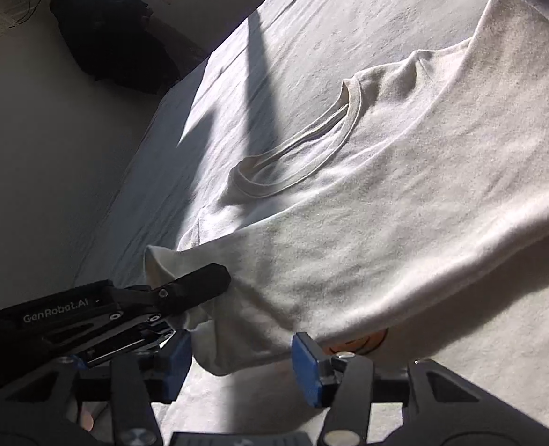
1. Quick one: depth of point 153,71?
2.12 metres
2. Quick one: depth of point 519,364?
0.10 metres
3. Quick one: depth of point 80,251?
1.64 metres
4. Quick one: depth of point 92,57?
2.01 metres
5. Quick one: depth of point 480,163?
0.15 metres
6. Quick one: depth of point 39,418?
0.05 metres
